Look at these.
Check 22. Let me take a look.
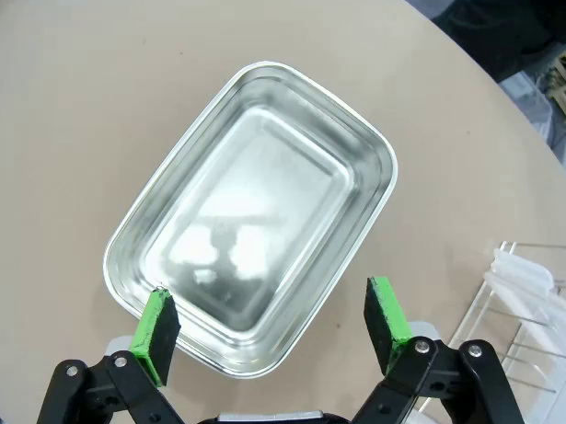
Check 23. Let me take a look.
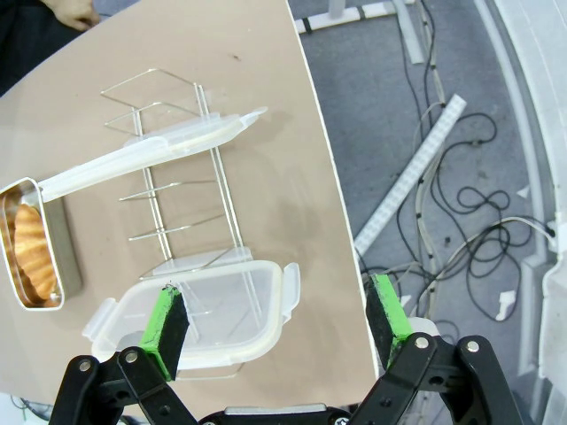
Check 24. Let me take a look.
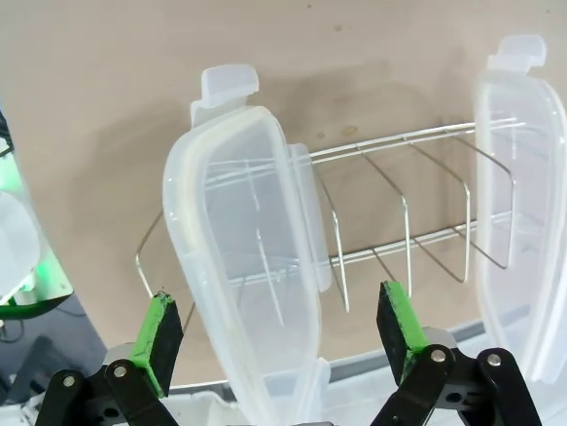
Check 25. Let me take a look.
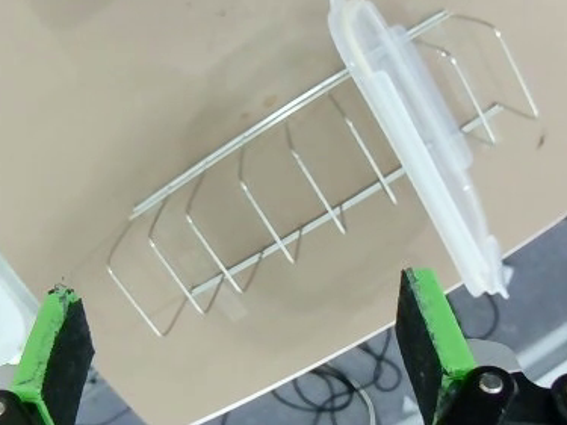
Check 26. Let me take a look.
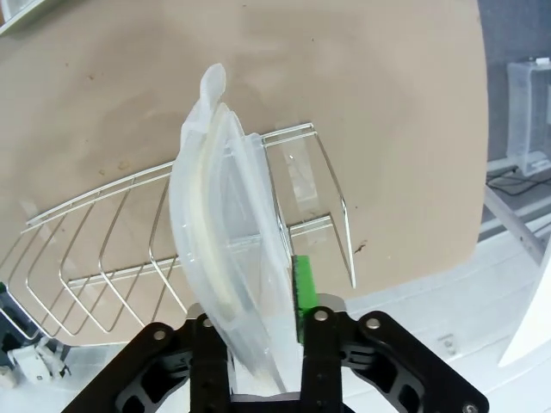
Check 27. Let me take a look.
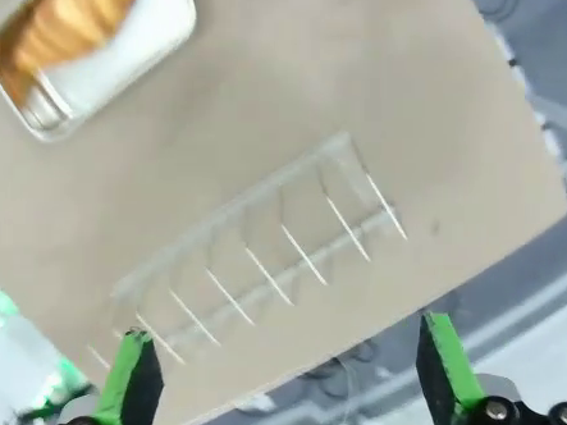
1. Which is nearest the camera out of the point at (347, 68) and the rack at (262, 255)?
point at (347, 68)
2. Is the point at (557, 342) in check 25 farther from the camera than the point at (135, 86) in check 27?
Yep
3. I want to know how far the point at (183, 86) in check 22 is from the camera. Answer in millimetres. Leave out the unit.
253
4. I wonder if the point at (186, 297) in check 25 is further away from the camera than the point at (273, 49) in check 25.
Yep
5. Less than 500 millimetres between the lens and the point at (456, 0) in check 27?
Yep
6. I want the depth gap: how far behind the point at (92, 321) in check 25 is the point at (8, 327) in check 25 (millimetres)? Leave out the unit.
128
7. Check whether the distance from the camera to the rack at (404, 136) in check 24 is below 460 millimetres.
Yep
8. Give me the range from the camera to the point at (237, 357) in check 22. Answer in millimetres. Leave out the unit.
237
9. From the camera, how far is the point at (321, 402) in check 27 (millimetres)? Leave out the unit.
1722
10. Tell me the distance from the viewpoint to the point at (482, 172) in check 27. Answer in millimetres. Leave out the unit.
425
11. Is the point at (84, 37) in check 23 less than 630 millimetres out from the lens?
Yep
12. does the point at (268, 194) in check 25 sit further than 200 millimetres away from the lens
Yep
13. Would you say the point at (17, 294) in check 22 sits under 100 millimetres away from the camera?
Nope
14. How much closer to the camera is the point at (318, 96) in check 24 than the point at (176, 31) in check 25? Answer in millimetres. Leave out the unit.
150
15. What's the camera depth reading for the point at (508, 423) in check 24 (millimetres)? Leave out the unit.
62
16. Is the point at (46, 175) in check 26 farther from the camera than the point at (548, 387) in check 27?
Nope
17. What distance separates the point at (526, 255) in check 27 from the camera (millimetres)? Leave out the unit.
1452
